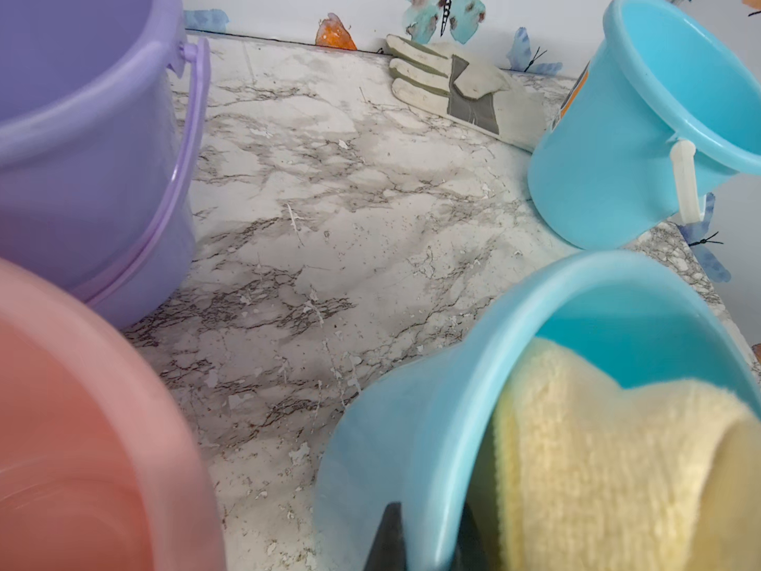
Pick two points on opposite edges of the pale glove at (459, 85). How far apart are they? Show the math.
Real span ≈ 24.9 cm
Endpoints: (392, 59), (544, 118)
Apparent span = √((544 - 392)² + (118 - 59)²) = 163 px
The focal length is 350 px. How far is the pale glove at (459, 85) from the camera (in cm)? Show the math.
Depth = focal length · real span / apparent span = 350 · 24.9 / 163 = 53.5 cm
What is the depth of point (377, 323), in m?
0.33
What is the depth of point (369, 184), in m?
0.39
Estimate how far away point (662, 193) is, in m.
0.35
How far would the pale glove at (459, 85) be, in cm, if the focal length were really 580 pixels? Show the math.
Depth = focal length · real span / apparent span = 580 · 24.9 / 163 = 88.6 cm
